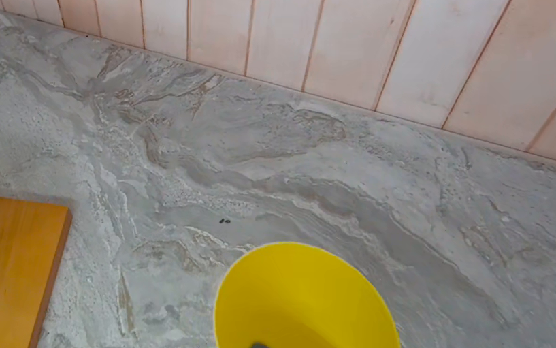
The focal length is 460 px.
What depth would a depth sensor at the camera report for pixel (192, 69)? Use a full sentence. The range from the camera to pixel (192, 69) is 22.2 inches.
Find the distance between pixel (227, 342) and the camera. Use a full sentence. The camera sees pixel (227, 342) at a depth of 10.0 inches.
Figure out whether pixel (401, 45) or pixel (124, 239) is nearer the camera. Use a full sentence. Of pixel (401, 45) and pixel (124, 239), the one nearer the lens is pixel (124, 239).
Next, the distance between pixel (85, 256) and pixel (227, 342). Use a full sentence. Going straight from pixel (85, 256) to pixel (227, 342) covers 9.0 inches.
